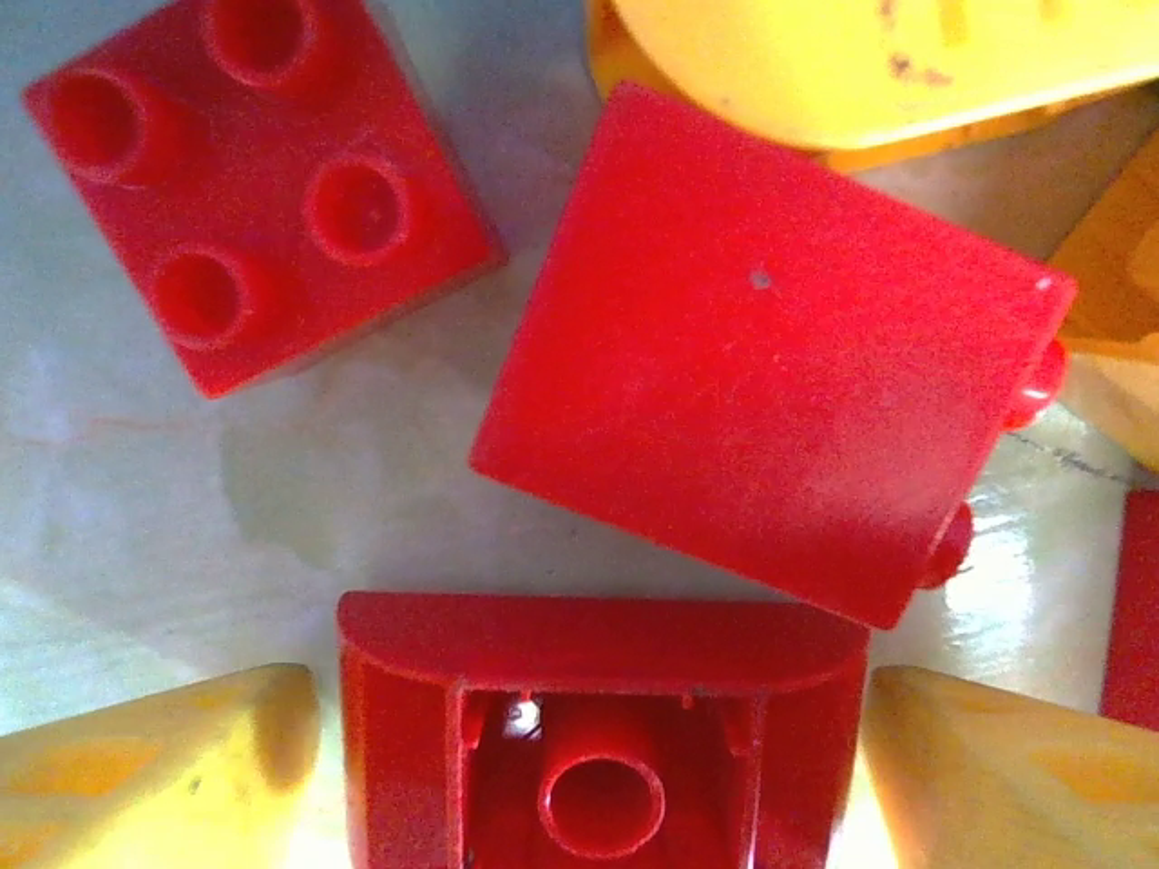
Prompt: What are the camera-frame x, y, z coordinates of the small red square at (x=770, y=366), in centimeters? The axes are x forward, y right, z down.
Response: (5.5, 1.5, -0.5)

